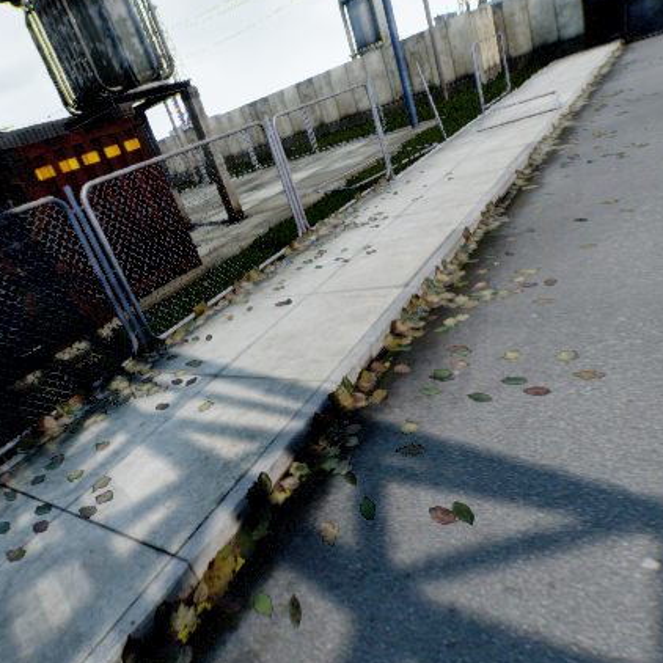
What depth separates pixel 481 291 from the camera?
549 centimetres

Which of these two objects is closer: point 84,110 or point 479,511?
point 479,511

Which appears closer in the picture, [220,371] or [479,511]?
[479,511]

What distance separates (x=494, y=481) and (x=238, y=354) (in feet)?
10.3

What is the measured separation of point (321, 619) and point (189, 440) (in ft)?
6.51

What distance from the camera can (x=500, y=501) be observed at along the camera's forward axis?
2.97m

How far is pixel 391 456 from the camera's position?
357 cm

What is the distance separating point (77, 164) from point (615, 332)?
7.88m

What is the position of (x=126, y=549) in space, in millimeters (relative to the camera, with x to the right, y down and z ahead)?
(-1335, 1407, 3190)

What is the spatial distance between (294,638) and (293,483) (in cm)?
113

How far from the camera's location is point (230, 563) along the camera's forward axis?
3.09 m

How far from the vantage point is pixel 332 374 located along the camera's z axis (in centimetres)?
442

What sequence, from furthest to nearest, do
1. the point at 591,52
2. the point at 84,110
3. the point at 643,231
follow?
1. the point at 591,52
2. the point at 84,110
3. the point at 643,231

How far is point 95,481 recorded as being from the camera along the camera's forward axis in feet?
13.1

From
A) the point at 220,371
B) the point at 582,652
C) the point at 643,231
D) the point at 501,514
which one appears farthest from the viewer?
the point at 643,231

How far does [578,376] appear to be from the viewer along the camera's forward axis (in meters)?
3.77

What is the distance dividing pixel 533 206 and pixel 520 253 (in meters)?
1.80

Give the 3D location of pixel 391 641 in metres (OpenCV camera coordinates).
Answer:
(0.27, 1.45, 2.43)

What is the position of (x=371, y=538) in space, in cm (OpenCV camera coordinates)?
(22, 120, 299)

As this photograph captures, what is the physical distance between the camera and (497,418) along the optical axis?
3.61 meters

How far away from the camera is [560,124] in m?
12.1

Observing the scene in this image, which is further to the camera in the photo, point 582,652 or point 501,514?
point 501,514

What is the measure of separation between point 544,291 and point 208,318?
4.19 meters
